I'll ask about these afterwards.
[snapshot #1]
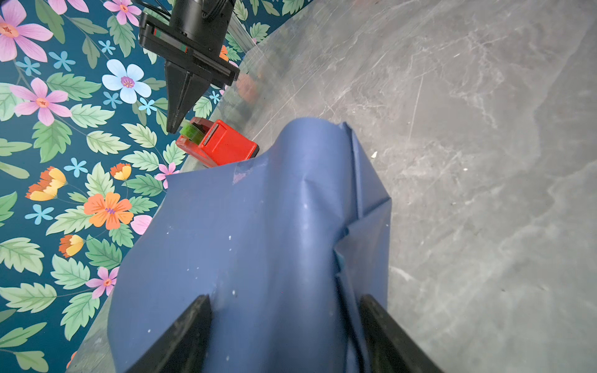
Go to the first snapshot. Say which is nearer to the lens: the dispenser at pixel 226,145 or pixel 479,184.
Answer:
Pixel 479,184 is closer to the camera.
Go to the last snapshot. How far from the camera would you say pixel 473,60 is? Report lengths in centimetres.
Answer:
I'd say 16.1 cm.
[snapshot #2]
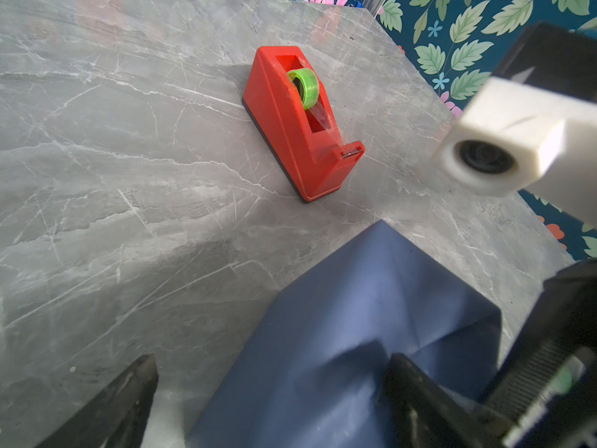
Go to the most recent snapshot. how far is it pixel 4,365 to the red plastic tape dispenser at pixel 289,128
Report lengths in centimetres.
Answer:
Approximately 27.9 cm.
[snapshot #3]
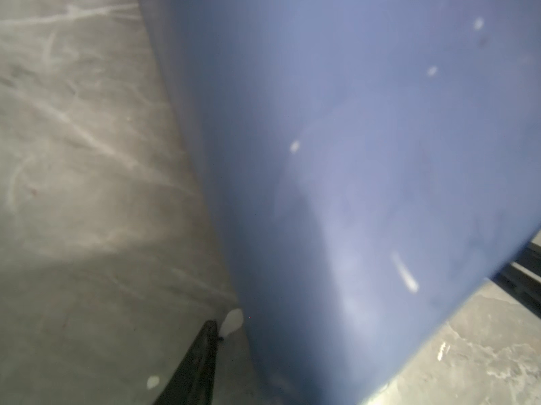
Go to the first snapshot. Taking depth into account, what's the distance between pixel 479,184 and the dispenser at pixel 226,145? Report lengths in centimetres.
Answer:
About 25.4 cm.
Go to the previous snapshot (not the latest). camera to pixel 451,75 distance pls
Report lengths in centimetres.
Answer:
It's roughly 60.8 cm from the lens.
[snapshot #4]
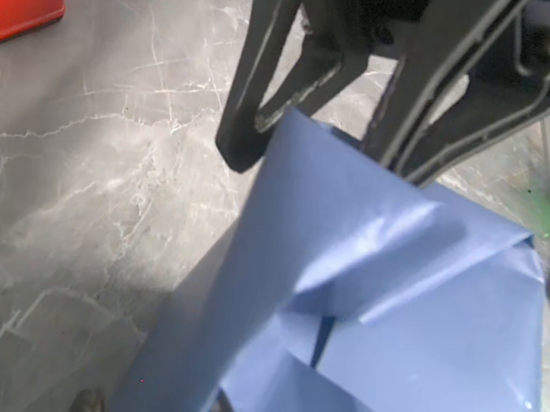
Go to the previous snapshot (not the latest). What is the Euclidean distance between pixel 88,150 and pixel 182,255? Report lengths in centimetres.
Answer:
Roughly 5.4 cm in a straight line.
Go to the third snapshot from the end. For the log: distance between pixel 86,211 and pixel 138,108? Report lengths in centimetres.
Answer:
11.9 cm
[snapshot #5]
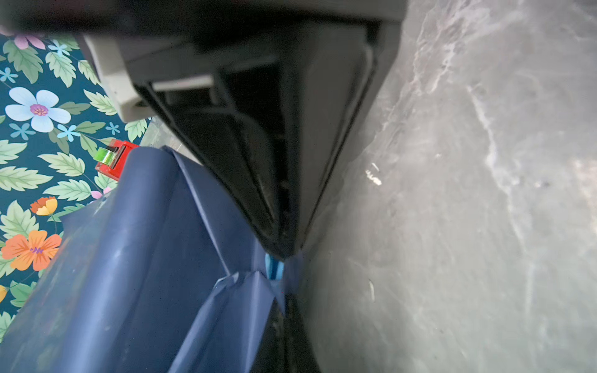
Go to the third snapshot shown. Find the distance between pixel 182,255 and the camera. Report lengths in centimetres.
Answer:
Maybe 9.5 cm.
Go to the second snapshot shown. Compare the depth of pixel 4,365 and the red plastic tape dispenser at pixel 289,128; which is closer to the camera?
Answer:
It looks like pixel 4,365 is nearer.
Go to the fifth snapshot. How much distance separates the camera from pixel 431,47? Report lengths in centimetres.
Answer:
Close to 12.6 cm.
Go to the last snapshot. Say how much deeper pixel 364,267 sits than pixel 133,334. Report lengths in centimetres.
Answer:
Estimated 2.9 cm.
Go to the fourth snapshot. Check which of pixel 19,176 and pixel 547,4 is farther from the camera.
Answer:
Pixel 19,176 is further away.
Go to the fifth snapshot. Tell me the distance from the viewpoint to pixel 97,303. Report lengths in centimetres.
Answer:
It's about 7.1 cm away.
